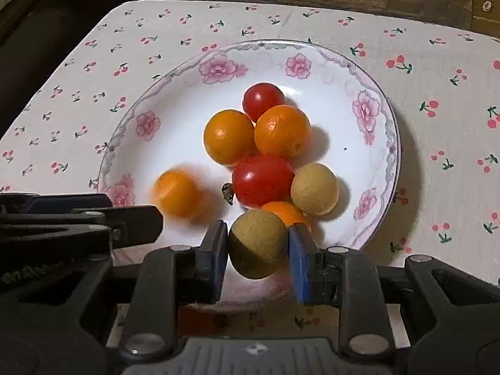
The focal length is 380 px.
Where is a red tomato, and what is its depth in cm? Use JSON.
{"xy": [262, 95], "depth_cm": 24.3}
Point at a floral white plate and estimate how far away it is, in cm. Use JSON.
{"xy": [350, 116], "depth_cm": 23.5}
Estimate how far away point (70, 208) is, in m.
0.182
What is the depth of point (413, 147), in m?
0.227
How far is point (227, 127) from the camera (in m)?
0.231
